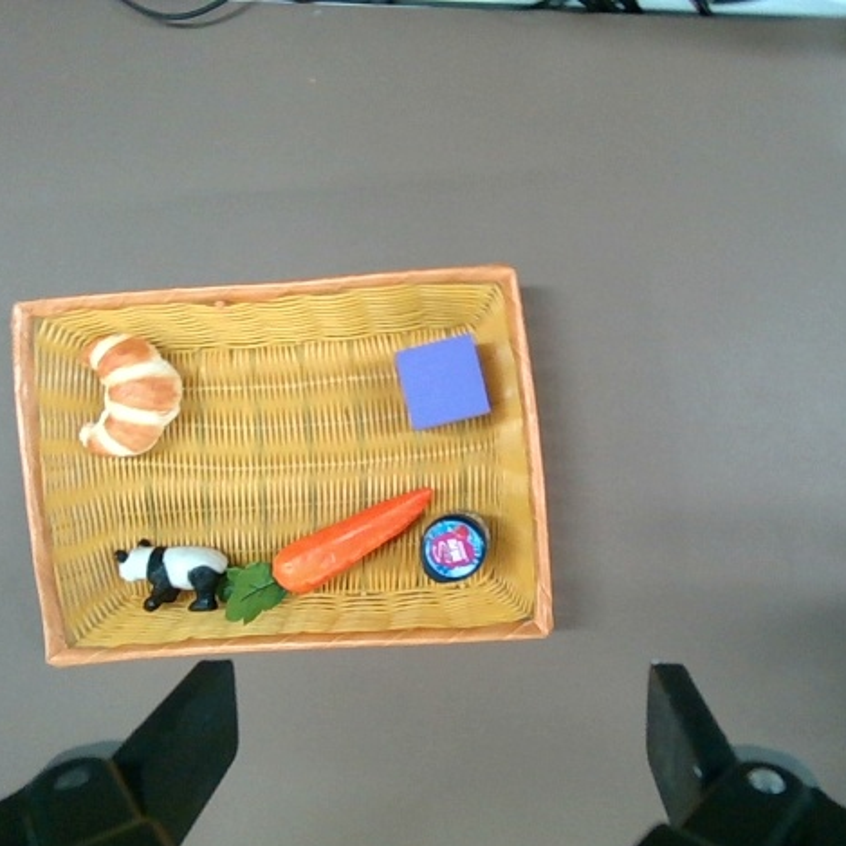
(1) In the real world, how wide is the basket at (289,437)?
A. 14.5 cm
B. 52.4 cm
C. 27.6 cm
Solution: C
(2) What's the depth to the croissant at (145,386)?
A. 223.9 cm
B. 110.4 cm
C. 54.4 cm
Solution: C
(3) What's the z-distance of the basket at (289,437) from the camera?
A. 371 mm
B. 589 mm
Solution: B
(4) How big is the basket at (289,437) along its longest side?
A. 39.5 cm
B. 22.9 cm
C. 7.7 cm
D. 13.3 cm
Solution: A
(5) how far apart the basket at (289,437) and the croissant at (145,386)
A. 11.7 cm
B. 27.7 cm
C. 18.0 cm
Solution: A
